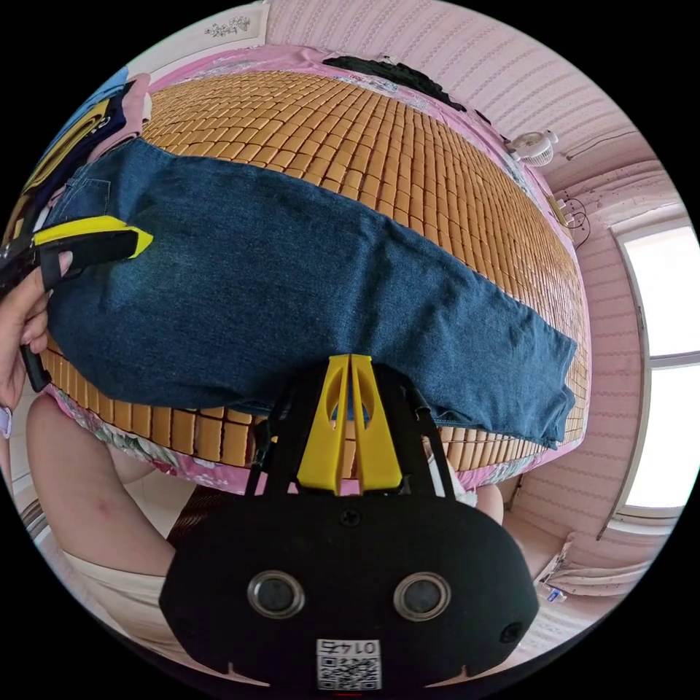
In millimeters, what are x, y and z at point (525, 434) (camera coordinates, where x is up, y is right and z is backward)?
(-149, 337, -295)

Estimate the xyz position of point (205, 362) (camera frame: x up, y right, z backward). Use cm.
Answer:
(-0.4, -12.2, -14.5)

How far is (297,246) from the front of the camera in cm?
17.8

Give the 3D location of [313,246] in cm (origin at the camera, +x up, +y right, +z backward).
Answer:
(10.8, -3.7, -18.2)

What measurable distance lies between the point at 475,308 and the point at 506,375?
0.120m

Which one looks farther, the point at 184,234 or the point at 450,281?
the point at 450,281

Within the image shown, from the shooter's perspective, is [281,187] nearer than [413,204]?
Yes

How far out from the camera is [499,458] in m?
0.280

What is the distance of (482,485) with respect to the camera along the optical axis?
30.2 cm

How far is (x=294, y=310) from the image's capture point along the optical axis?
0.173m

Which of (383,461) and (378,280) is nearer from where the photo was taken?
(383,461)

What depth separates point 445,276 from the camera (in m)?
0.229

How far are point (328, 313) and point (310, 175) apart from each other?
199mm

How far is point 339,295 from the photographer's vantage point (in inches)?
7.38

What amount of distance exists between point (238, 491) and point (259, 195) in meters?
0.321

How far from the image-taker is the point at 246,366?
0.158 meters

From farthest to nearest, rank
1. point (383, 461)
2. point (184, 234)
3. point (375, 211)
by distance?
point (375, 211)
point (184, 234)
point (383, 461)

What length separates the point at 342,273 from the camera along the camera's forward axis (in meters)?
0.190

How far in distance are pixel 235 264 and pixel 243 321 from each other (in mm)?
55

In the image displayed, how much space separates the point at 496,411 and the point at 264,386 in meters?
0.314

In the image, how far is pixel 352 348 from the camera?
187mm

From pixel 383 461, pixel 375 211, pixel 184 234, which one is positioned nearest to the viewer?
pixel 383 461

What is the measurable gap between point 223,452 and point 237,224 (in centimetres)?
21.9
